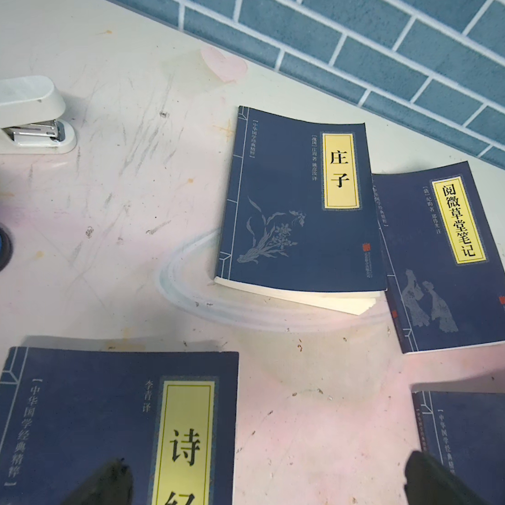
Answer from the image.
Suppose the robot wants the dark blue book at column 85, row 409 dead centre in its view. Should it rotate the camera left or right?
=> left
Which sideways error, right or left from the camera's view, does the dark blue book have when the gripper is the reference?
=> left
